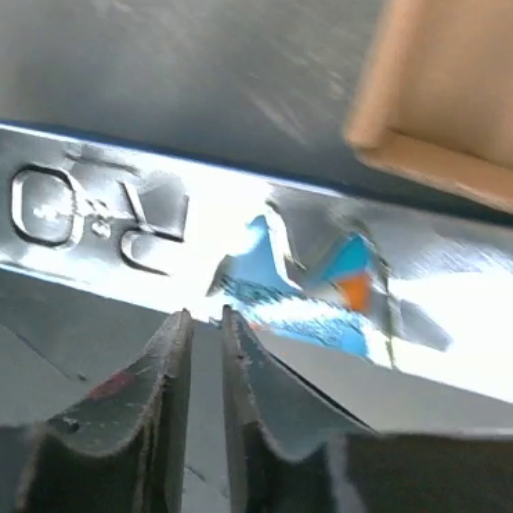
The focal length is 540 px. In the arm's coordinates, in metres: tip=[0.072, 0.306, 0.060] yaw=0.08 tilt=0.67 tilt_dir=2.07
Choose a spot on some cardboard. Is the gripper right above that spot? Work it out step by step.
Cardboard: pixel (510, 93)
Where the gripper would land: (214, 310)
Offset right in the image ≈ 0.075 m
Offset up in the image ≈ 0.061 m
Image right, in the arm's axes = (cos(yaw), sin(yaw)) = (cos(0.08), sin(0.08)) = (0.997, 0.080)
Image up, in the arm's axes = (-sin(yaw), cos(yaw)) = (-0.080, 0.997)
Move = offset right × image right + offset up × image up = 0.075 × (0.997, 0.080) + 0.061 × (-0.080, 0.997) = (0.070, 0.067) m
New position = tip + move = (0.072, 0.306) + (0.070, 0.067) = (0.142, 0.373) m
Length of the move = √(0.070² + 0.067²) = 0.097 m
Lined up (within 0.02 m)? 0.097 ≥ 0.02, so no
